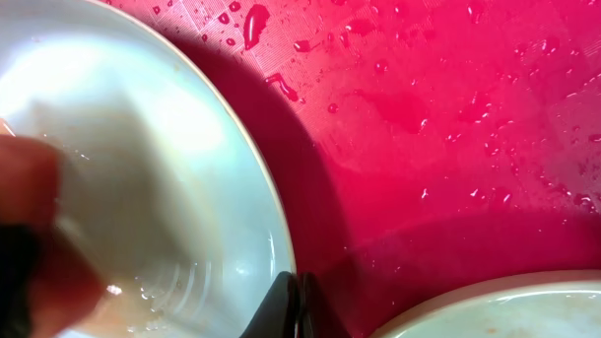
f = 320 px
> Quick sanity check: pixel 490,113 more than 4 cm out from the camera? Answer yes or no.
yes
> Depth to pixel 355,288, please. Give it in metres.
The camera is 0.111 m from pixel 355,288.
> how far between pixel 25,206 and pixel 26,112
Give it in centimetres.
4.1 cm
